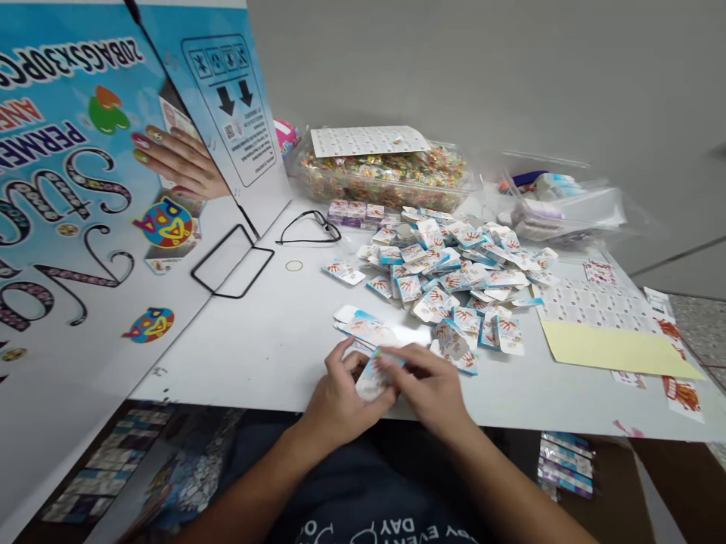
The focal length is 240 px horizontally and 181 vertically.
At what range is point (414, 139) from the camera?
564 mm

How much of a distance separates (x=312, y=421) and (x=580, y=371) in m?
0.453

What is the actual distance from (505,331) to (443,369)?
196 mm

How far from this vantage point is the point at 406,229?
476mm

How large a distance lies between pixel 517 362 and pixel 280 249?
1.717ft

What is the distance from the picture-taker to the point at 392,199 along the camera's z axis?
0.592 meters

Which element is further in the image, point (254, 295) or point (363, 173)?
point (363, 173)

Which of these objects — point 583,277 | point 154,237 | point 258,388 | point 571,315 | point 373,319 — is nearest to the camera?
point 154,237

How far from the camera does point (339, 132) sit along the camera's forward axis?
0.608 m

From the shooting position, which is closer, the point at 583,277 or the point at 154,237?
the point at 154,237

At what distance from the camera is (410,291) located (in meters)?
0.421

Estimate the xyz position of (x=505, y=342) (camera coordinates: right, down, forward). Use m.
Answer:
(0.235, 0.154, 0.375)

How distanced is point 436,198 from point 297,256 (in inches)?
14.78

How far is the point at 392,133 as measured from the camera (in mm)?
588

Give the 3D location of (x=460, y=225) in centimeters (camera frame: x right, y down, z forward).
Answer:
(19.4, -12.1, 46.0)

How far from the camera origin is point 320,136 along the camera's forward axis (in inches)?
23.45

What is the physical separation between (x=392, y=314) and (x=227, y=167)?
0.407 metres

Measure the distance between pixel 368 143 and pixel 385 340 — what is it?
576 millimetres

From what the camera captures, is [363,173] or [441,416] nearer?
[441,416]

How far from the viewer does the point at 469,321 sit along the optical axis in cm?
39.5

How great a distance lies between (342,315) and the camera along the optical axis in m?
0.415

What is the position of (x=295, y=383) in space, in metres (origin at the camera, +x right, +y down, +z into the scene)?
(-0.093, 0.207, 0.340)

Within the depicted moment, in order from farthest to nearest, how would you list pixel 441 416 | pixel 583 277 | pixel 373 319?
pixel 583 277 > pixel 373 319 > pixel 441 416
